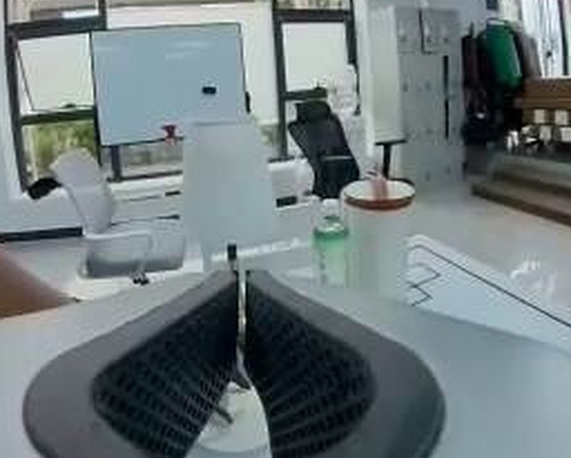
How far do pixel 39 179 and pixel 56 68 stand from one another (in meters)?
1.06

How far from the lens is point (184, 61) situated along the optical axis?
227.7cm

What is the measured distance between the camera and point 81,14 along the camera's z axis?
2276 mm

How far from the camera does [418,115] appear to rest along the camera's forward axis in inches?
120.05

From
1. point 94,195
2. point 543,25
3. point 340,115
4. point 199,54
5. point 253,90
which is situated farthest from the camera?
point 543,25

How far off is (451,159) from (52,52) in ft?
13.59

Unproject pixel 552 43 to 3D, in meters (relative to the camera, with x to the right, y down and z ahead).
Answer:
(4.905, -2.821, 4.692)

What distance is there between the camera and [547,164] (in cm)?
319.2

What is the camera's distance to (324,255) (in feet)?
1.95

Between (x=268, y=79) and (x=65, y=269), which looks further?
(x=268, y=79)

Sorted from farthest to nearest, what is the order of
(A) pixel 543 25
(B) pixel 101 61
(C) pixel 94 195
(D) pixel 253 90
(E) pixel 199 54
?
(A) pixel 543 25 → (D) pixel 253 90 → (E) pixel 199 54 → (B) pixel 101 61 → (C) pixel 94 195

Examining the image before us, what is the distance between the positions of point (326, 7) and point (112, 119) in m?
2.51

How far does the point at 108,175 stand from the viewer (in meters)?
2.94

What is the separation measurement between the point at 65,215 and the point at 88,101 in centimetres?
108.0

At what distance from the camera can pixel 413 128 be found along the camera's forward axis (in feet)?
10.12

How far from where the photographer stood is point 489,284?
2.258 ft

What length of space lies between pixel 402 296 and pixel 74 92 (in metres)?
3.15

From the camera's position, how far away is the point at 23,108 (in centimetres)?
242.3

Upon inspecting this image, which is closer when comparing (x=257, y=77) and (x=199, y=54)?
(x=199, y=54)

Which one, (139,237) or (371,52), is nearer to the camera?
(139,237)

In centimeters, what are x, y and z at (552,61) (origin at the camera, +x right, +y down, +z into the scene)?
(487.1, -252.1, 480.3)

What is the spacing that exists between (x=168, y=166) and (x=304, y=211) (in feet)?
7.99

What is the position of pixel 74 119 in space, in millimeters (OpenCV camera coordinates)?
(-1940, -901, 2633)
